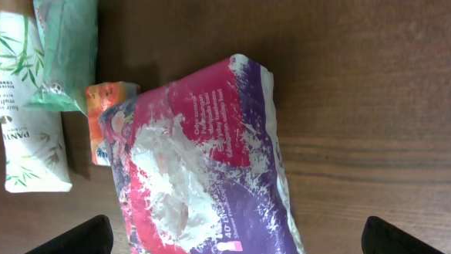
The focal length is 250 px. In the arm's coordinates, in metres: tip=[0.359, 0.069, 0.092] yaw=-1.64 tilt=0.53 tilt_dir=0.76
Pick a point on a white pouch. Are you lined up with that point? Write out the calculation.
White pouch: at (37, 173)
Going straight down, the gripper lands at: (269, 194)
Offset right in the picture ≈ -0.257 m
Offset up in the picture ≈ -0.016 m (as if seen from straight overhead; perspective puts the point's pixel above the landing spot)
Picture right, in the arm's axes = (cos(yaw), sin(yaw)) = (cos(-1.64), sin(-1.64)) = (-0.069, -0.998)
Picture up, in the arm's axes = (-sin(yaw), cos(yaw)) = (0.998, -0.069)
Move = offset right × picture right + offset up × picture up = -0.257 × (-0.069, -0.998) + (-0.016) × (0.998, -0.069) = (0.002, 0.258) m
Target = tip + move = (0.359, 0.069) + (0.002, 0.258) = (0.361, 0.327) m
Length of the move = √(0.002² + 0.258²) = 0.258 m
Lined up (within 0.02 m)? 0.258 ≥ 0.02, so no
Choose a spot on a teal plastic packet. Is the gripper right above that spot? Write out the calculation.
Teal plastic packet: at (65, 16)
Going straight down, the gripper lands at: (269, 194)
Offset right in the picture ≈ -0.191 m
Offset up in the picture ≈ 0.132 m
Picture right, in the arm's axes = (cos(yaw), sin(yaw)) = (cos(-1.64), sin(-1.64)) = (-0.069, -0.998)
Picture up, in the arm's axes = (-sin(yaw), cos(yaw)) = (0.998, -0.069)
Move = offset right × picture right + offset up × picture up = -0.191 × (-0.069, -0.998) + 0.132 × (0.998, -0.069) = (0.145, 0.182) m
Target = tip + move = (0.359, 0.069) + (0.145, 0.182) = (0.504, 0.251) m
Length of the move = √(0.145² + 0.182²) = 0.233 m
Lined up (within 0.02 m)? 0.233 ≥ 0.02, so no
